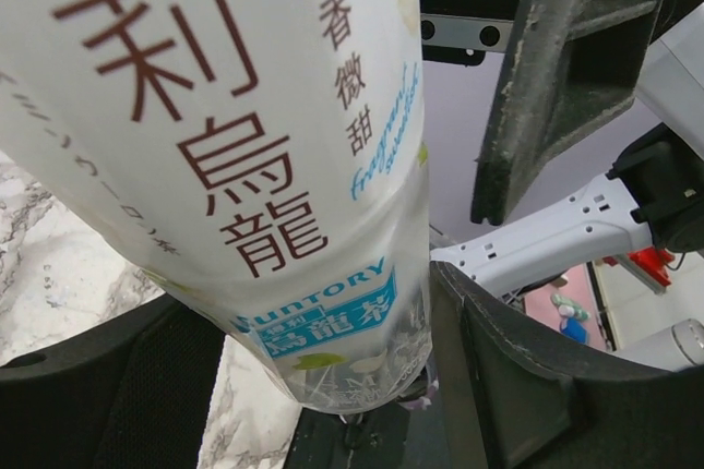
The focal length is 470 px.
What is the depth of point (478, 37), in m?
0.151
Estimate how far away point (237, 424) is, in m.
0.430
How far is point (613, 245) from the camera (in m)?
0.408
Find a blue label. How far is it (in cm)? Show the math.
Location: (322, 324)
Endpoints: (268, 351), (395, 293)
Size in pixels = sqrt((395 - 268)^2 + (351 - 293)^2) = 140 px
Physical size: about 3.2 cm
Distance = focal length * physical size / size in pixels = 470 * 3.2 / 140 = 10.7 cm
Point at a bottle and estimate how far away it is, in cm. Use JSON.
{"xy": [188, 79], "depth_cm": 5.6}
